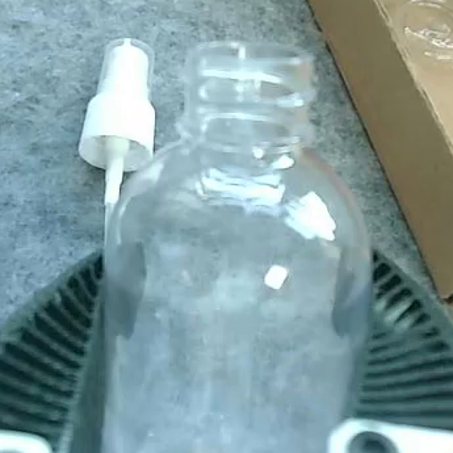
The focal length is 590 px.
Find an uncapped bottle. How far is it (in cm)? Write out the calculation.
Location: (235, 261)
Endpoints: (109, 247), (371, 253)
Apparent size = √((371 - 109)² + (253 - 247)²) = 262 px
Actual size ≈ 5.1 cm
Depth = focal length · actual size / apparent size = 590 · 5.1 / 262 = 11.5 cm
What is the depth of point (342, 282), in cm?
10.8
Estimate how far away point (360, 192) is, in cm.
20.3
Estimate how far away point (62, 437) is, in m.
0.086
